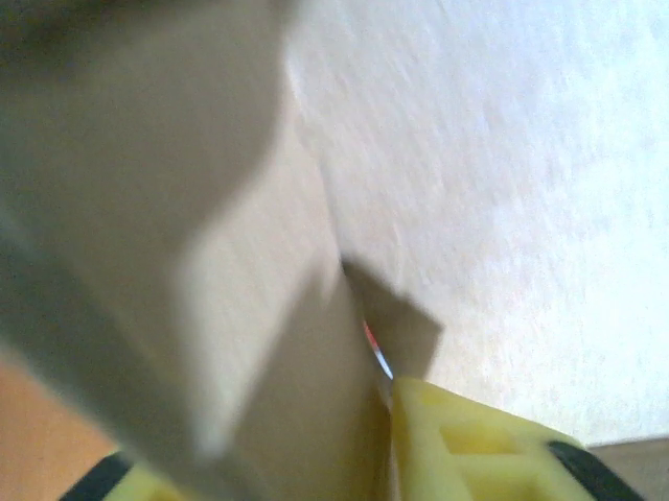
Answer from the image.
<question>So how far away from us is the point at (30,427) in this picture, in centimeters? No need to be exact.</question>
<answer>17 centimeters</answer>
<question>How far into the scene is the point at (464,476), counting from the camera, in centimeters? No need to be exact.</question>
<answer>6 centimeters</answer>
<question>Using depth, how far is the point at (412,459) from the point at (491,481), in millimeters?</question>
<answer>12 millimeters</answer>
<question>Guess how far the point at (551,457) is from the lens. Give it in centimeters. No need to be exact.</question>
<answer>6 centimeters</answer>
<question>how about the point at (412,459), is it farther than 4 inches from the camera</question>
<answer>no</answer>
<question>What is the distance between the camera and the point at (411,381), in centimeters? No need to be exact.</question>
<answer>9 centimeters</answer>
